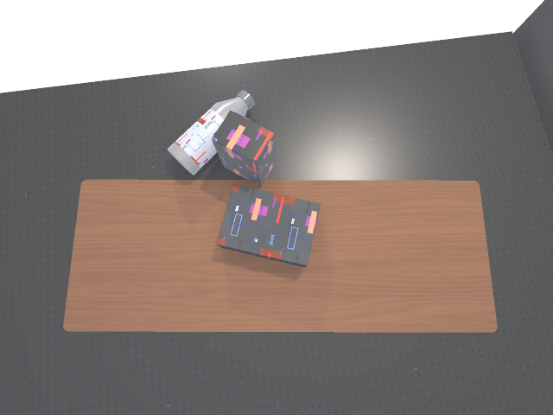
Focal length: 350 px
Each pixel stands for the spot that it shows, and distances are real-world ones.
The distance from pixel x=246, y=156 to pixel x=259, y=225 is 10.6cm.
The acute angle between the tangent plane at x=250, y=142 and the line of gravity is 90 deg.
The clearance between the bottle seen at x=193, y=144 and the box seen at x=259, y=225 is 6.4cm.
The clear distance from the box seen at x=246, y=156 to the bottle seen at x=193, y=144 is 0.6cm.
